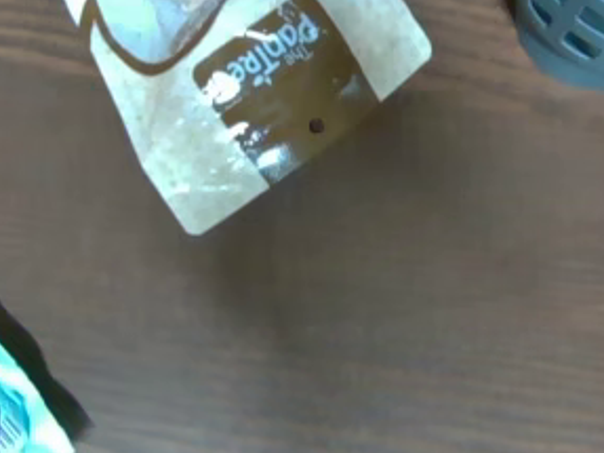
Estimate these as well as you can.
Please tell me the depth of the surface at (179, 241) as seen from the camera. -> About 32.4 cm from the camera.
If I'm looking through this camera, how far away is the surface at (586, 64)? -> I'd say 31.3 cm.
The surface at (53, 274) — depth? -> I'd say 31.9 cm.
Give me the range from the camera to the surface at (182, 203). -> Looks like 32.5 cm.
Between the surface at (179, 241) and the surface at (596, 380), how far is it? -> Approximately 20.3 cm.
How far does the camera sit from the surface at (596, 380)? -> It's roughly 31.4 cm from the lens.
